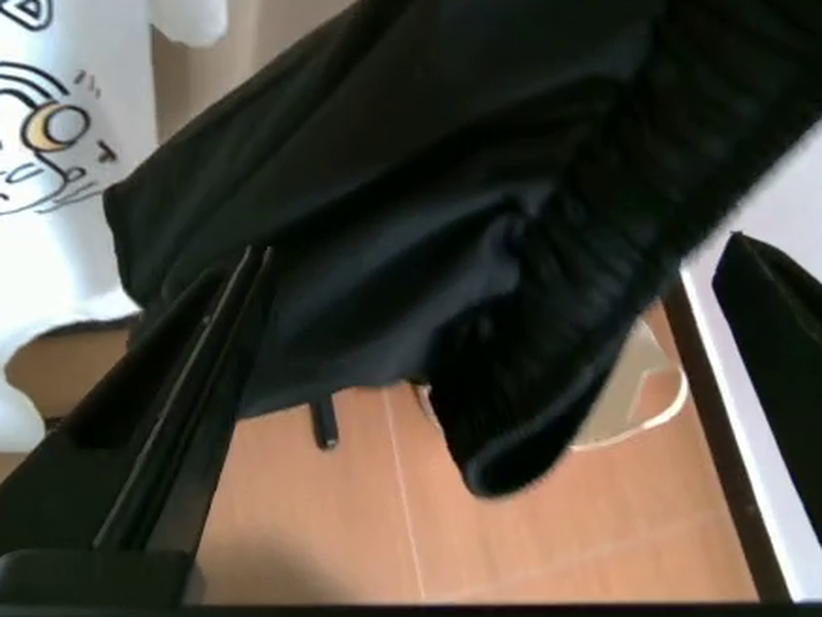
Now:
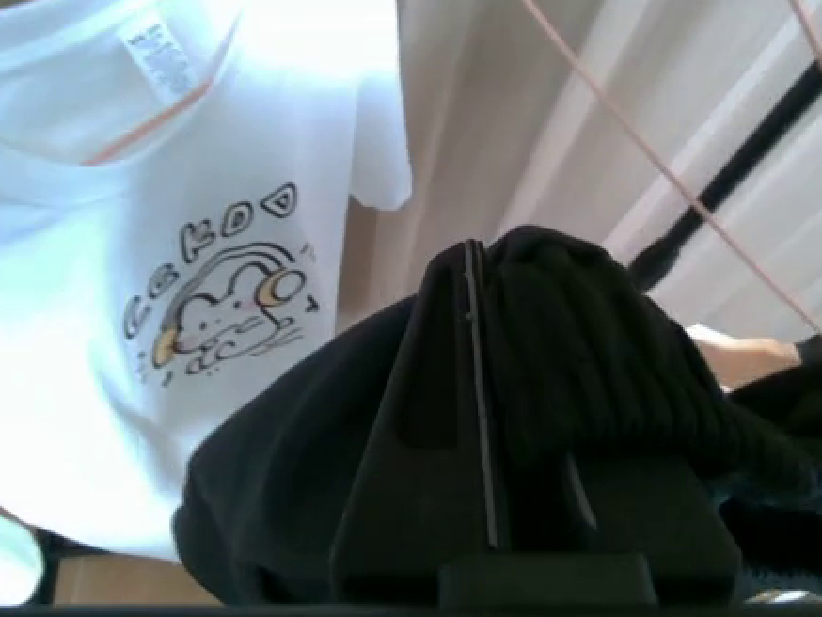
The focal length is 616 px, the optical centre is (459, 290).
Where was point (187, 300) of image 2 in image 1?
out of view
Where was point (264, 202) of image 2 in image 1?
[1, 4]
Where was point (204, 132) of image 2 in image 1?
out of view
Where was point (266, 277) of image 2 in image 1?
[31, 111]
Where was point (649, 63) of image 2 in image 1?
out of view
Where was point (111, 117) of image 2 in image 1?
out of view
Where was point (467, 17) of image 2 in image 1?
out of view
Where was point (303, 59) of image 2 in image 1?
out of view
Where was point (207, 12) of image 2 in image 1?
out of view
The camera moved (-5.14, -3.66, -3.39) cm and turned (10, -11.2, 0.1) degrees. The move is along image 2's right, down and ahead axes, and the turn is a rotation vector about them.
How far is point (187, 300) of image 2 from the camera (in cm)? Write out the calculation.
In image 1: out of view, so can't triangulate
Depth ≈ 50.5 cm
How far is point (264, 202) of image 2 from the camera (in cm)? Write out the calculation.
In image 1: (1, 4)
Lens distortion: too large to triangulate
Depth ≈ 48.5 cm
